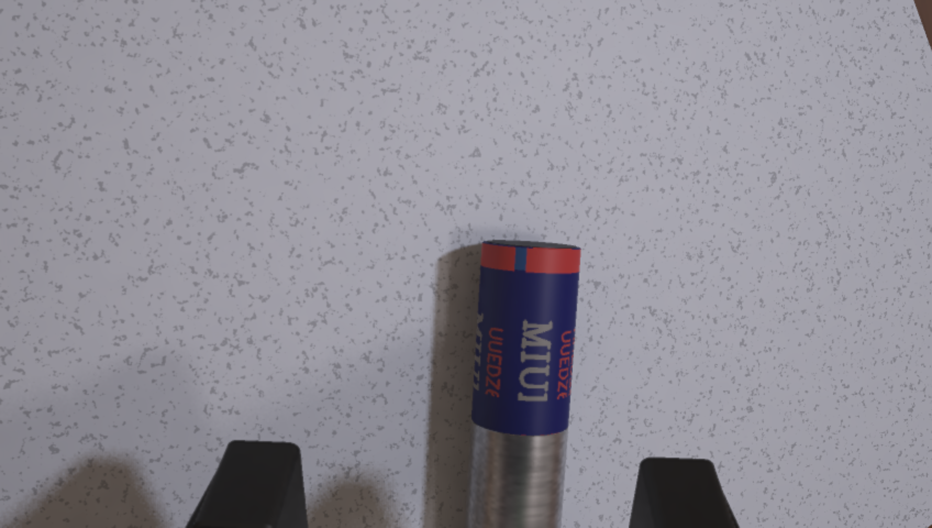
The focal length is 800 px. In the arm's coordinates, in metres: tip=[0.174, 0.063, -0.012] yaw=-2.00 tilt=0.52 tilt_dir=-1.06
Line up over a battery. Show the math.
Battery: pixel (522, 384)
Spot straight below the gripper: (397, 418)
Offset right in the image ≈ 0.021 m
Offset up in the image ≈ 0.012 m
Image right, in the arm's axes = (cos(yaw), sin(yaw)) = (cos(-2.00), sin(-2.00)) = (-0.416, -0.909)
Image up, in the arm's axes = (-sin(yaw), cos(yaw)) = (0.909, -0.416)
Move = offset right × image right + offset up × image up = 0.021 × (-0.416, -0.909) + 0.012 × (0.909, -0.416) = (0.002, -0.024) m
New position = tip + move = (0.174, 0.063) + (0.002, -0.024) = (0.176, 0.039) m
Length of the move = √(0.002² + (-0.024)²) = 0.024 m
Already lined up (within 0.02 m)? 0.024 ≥ 0.02, so no
